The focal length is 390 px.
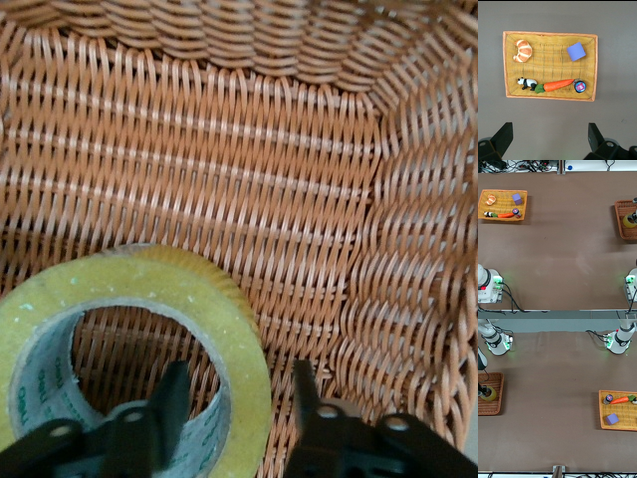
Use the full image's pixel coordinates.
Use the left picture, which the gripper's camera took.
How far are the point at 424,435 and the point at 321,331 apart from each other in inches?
3.69

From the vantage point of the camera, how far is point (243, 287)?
0.19 meters

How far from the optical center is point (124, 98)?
0.18 m

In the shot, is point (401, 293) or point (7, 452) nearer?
point (7, 452)

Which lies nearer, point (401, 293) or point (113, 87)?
point (401, 293)

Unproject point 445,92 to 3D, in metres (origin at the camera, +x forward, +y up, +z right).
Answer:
(0.147, 0.059, 0.082)

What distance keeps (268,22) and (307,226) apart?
0.09m

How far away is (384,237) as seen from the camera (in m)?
0.17

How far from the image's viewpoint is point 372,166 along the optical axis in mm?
185

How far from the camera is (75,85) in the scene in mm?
183

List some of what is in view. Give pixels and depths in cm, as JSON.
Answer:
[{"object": "tape", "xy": [133, 274], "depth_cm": 13.7}]

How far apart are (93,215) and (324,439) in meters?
0.14

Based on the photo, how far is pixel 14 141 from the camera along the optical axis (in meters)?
0.18

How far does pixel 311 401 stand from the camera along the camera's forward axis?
12.4cm

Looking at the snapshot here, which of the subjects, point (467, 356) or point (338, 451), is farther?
point (467, 356)

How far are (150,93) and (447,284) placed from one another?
0.15 m

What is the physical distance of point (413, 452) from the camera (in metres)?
0.09

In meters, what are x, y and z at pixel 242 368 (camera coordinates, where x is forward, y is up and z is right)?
(0.139, -0.047, 0.001)
